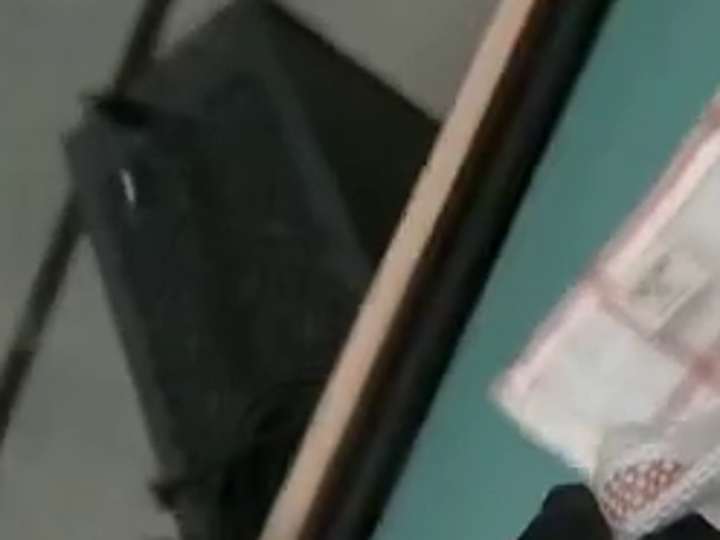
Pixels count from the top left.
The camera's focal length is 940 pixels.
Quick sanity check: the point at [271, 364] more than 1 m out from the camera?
no
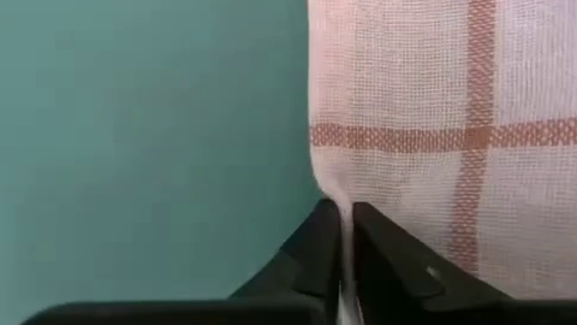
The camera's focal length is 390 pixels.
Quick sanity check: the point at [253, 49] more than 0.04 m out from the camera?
yes
